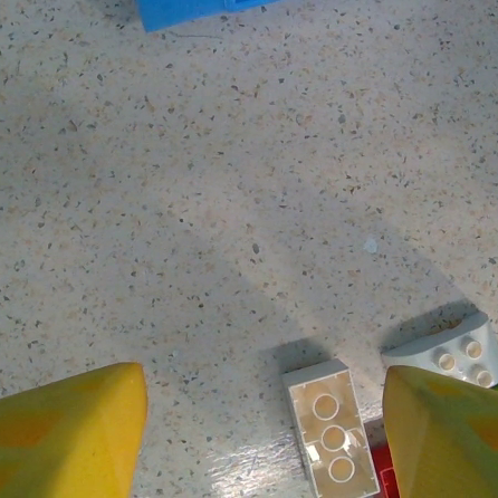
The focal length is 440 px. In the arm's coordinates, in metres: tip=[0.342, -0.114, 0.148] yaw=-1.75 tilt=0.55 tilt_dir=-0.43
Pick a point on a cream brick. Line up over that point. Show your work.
Cream brick: at (327, 437)
Where the gripper would land: (226, 310)
Offset right in the picture ~ 0.049 m
Offset up in the picture ~ -0.060 m
Picture right, in the arm's axes = (cos(yaw), sin(yaw)) = (cos(-1.75), sin(-1.75)) = (-0.178, -0.984)
Picture up, in the arm's axes = (-sin(yaw), cos(yaw)) = (0.984, -0.178)
Move = offset right * picture right + offset up * picture up = 0.049 * (-0.178, -0.984) + (-0.060) * (0.984, -0.178) = (-0.068, -0.038) m
New position = tip + move = (0.342, -0.114) + (-0.068, -0.038) = (0.274, -0.152) m
Distance to move = sqrt((-0.068)**2 + (-0.038)**2) = 0.078 m
Lined up to begin with (within 0.02 m)? 0.078 >= 0.02, so no
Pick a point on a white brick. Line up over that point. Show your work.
White brick: at (453, 353)
Where the gripper would land: (226, 310)
Offset right in the picture ~ 0.115 m
Offset up in the picture ~ -0.022 m
Picture right, in the arm's axes = (cos(yaw), sin(yaw)) = (cos(-1.75), sin(-1.75)) = (-0.178, -0.984)
Picture up, in the arm's axes = (-sin(yaw), cos(yaw)) = (0.984, -0.178)
Move = offset right * picture right + offset up * picture up = 0.115 * (-0.178, -0.984) + (-0.022) * (0.984, -0.178) = (-0.042, -0.109) m
New position = tip + move = (0.342, -0.114) + (-0.042, -0.109) = (0.300, -0.223) m
Distance to move = sqrt((-0.042)**2 + (-0.109)**2) = 0.117 m
Lined up to begin with (within 0.02 m)? 0.117 >= 0.02, so no
